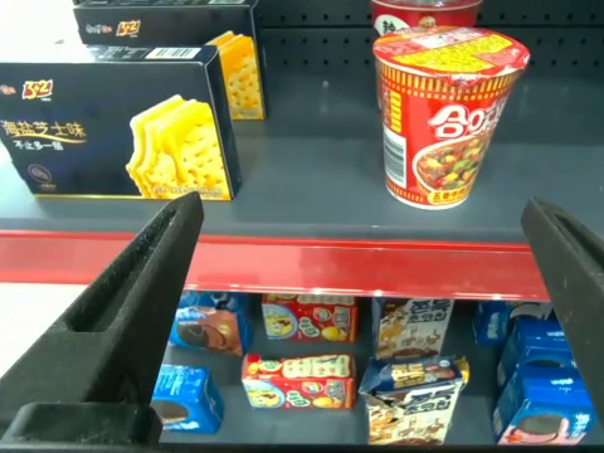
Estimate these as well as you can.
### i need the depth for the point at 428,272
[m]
It's about 0.275 metres away.

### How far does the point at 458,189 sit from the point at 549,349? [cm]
35.9 centimetres

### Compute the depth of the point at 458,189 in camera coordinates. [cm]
I'd estimate 28.3 centimetres.

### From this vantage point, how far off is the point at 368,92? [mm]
Looks like 458 millimetres.

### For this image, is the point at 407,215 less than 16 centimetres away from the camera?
No

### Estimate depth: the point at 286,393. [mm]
576 millimetres.

